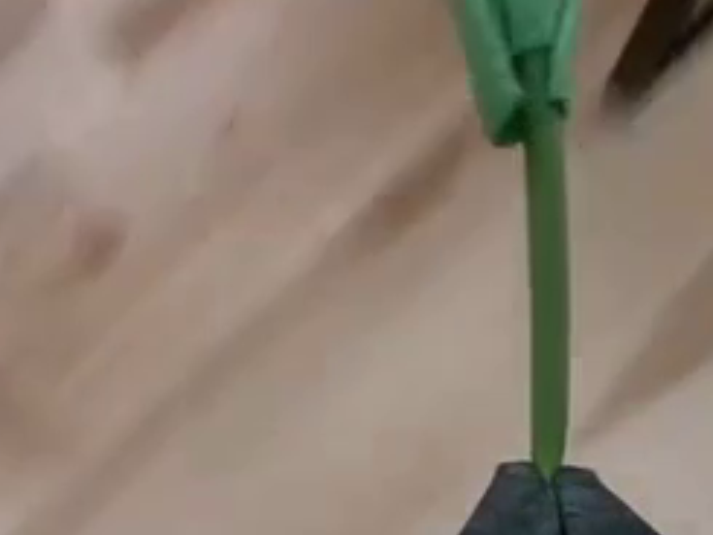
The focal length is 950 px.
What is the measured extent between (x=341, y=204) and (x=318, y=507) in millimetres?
102

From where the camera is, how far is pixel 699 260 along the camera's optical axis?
316mm

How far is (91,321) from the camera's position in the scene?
325 millimetres

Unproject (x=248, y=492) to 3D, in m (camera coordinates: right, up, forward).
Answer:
(-0.035, -0.074, 0.311)

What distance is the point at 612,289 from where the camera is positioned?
0.316 m

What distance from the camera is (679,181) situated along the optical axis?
32.2 cm

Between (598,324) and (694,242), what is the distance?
0.045 meters

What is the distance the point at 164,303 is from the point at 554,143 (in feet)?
0.782

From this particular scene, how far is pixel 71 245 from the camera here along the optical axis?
1.084ft

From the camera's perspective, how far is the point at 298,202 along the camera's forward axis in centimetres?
32.9

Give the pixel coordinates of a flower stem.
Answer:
[548, 286]

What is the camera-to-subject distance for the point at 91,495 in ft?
1.029

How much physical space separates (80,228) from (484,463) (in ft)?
0.514

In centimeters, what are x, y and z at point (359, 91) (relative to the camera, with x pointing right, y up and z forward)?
(0.2, 6.0, 33.5)

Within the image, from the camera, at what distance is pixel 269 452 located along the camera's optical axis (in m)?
0.313

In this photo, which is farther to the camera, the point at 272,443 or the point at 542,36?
the point at 272,443
